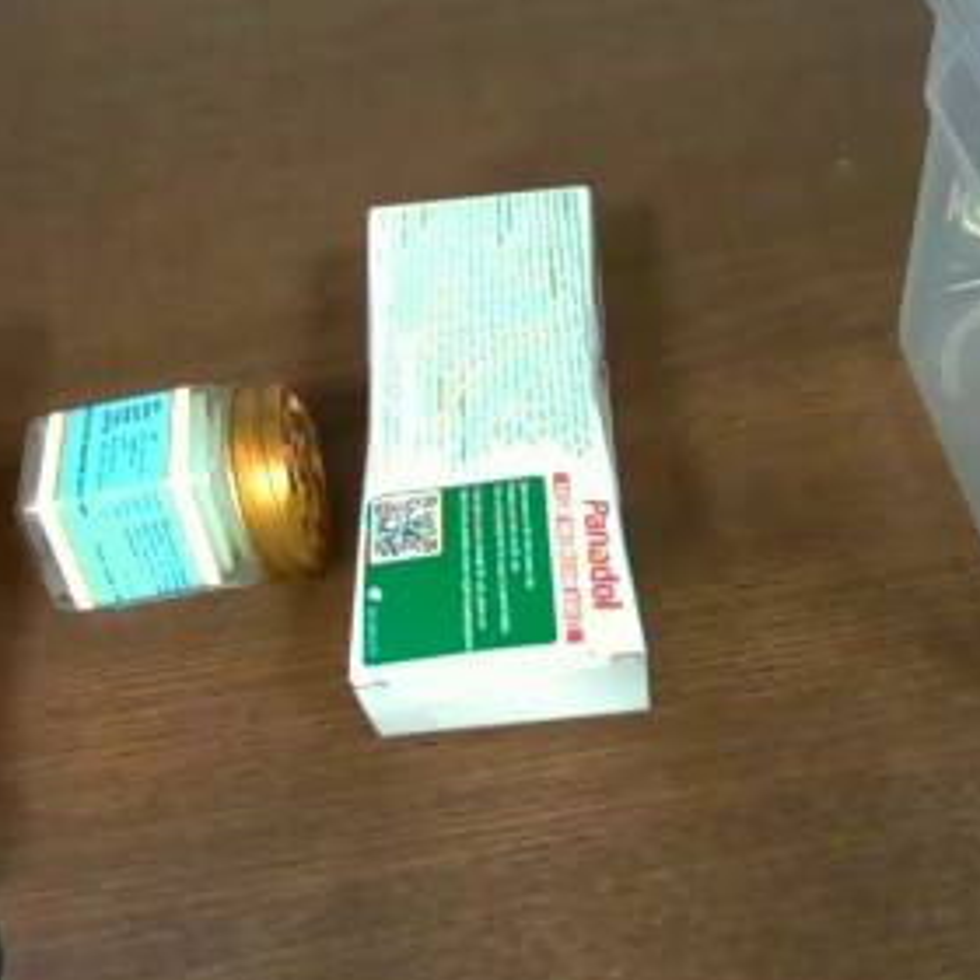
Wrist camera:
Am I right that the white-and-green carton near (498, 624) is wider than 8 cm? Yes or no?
no
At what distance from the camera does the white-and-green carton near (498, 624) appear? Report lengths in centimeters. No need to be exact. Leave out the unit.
20
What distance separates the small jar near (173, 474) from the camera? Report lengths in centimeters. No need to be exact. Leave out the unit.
21
